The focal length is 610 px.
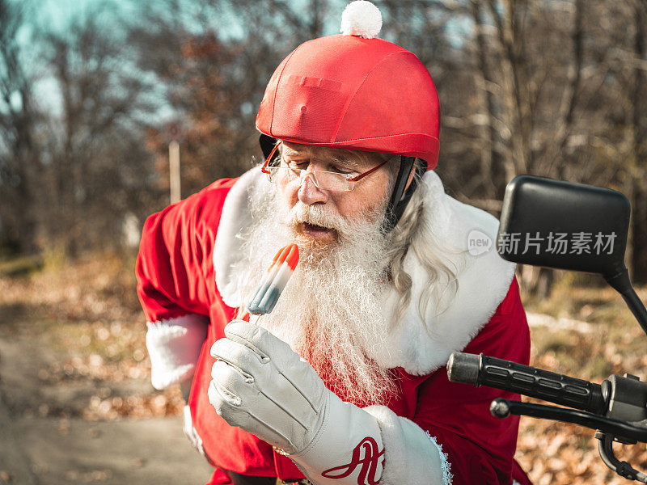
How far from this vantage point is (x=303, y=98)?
181 centimetres

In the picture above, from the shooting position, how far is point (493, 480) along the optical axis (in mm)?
1814

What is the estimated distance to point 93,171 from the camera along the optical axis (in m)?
17.5

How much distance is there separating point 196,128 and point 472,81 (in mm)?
6289

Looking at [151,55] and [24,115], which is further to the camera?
[24,115]

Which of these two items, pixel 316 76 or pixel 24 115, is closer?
pixel 316 76

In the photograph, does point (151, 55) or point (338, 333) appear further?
point (151, 55)

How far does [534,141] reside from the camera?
10.8 m

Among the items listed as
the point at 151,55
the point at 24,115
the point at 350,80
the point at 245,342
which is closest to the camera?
the point at 245,342

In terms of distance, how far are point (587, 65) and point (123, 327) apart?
9.85 metres

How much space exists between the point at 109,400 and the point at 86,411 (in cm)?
34

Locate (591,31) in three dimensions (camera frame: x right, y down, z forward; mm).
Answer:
(4569, -3605, 10438)

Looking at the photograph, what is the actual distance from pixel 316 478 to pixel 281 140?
1005 millimetres

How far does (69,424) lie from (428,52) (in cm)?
794

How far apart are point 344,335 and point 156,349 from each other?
38.1 inches

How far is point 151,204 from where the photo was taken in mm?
14938

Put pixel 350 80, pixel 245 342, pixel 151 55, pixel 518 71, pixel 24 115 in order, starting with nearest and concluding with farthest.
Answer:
pixel 245 342 < pixel 350 80 < pixel 518 71 < pixel 151 55 < pixel 24 115

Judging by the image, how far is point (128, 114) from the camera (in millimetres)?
18031

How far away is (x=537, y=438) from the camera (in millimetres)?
4910

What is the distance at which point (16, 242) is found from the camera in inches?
811

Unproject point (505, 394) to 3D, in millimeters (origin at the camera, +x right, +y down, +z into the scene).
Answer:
(583, 489, 1965)

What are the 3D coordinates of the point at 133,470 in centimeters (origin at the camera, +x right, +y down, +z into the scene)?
(-162, 194, 520)

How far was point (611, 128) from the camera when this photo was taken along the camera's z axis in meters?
10.9
